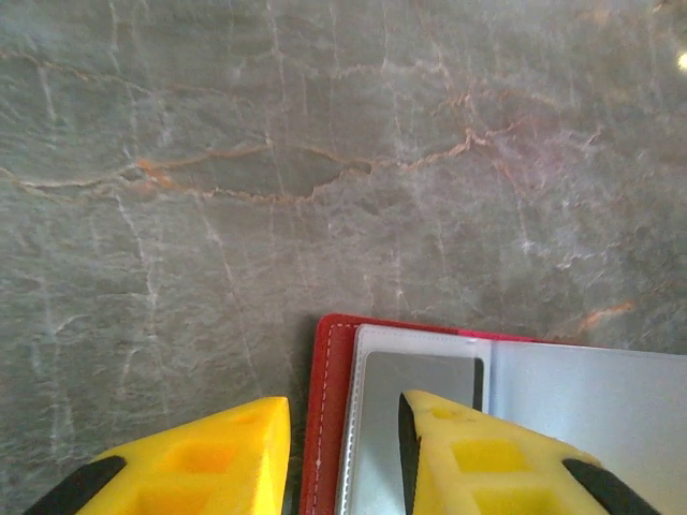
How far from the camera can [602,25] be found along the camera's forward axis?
0.804 feet

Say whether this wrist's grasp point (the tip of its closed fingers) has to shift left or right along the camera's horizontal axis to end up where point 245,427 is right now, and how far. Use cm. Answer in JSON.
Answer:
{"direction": "left", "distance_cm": 1.8}

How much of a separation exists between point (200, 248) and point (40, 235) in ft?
0.117

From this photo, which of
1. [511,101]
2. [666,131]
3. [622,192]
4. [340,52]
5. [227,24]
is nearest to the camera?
[227,24]

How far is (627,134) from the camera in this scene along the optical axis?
0.244 metres

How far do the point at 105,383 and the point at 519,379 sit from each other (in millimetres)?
140

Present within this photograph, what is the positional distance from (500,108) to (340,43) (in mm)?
83

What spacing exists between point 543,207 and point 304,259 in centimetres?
12.5

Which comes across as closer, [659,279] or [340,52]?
[340,52]

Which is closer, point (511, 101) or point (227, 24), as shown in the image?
point (227, 24)

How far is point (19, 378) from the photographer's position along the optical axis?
9.0 centimetres

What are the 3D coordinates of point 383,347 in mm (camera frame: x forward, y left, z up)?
(127, -14, -27)

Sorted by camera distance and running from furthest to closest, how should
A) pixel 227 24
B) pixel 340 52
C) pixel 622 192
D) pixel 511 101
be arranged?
pixel 622 192, pixel 511 101, pixel 340 52, pixel 227 24

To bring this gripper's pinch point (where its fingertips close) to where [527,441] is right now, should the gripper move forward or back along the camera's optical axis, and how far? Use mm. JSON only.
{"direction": "back", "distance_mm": 26}

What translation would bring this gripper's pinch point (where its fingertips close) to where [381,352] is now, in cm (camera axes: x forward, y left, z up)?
(3.3, -1.2, 0.6)

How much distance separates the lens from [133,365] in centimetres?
10.1

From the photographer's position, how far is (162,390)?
0.104 meters

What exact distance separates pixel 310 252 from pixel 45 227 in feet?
0.222

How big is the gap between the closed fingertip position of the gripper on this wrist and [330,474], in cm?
3.5

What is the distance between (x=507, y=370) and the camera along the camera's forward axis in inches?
6.23

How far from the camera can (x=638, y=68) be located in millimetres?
262

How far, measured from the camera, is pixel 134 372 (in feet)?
0.331

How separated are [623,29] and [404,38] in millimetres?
187

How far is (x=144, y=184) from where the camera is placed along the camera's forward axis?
0.352 feet

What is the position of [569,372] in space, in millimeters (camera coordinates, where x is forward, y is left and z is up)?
(179, -99, -49)

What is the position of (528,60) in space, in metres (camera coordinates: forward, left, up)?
(0.202, -0.092, 0.095)

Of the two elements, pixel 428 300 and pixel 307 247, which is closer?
pixel 307 247
